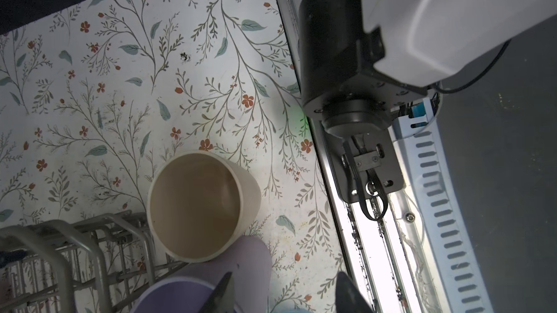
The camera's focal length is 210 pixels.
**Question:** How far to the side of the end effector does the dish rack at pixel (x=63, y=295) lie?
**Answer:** 4.5 in left, more or less.

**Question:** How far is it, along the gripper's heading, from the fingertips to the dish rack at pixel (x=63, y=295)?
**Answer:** Roughly 0.4 in.

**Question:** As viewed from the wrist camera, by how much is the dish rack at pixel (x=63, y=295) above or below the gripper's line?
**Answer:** Offset is 0.8 in down.

